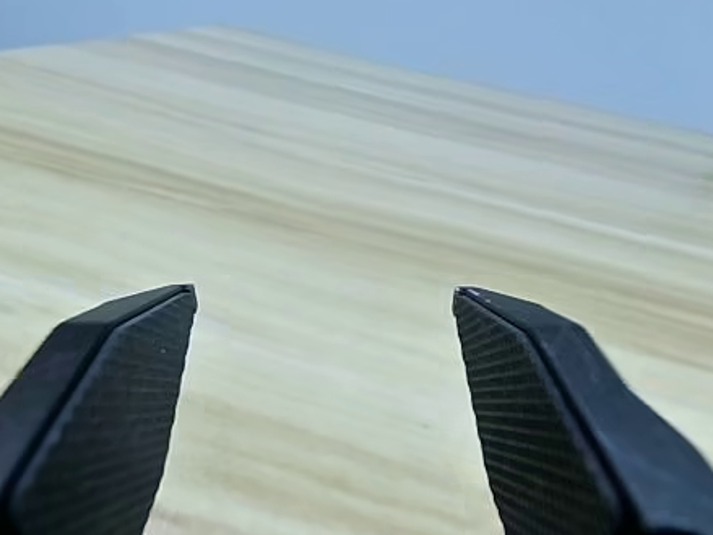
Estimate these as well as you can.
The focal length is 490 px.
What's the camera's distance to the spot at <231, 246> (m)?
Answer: 0.233 m
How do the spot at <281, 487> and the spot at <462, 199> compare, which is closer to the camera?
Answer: the spot at <281, 487>
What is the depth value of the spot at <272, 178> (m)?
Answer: 0.306 m
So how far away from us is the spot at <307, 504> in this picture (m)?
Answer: 0.130 m
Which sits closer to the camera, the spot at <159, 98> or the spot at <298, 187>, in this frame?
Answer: the spot at <298, 187>
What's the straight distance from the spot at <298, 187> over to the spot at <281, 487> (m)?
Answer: 0.201 m
